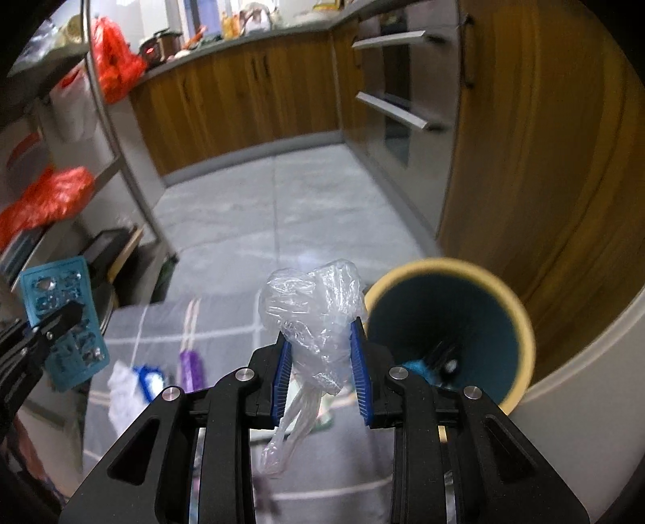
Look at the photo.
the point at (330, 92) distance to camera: 116.7cm
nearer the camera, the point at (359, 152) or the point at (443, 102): The point at (443, 102)
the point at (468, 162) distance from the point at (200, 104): 138.2cm
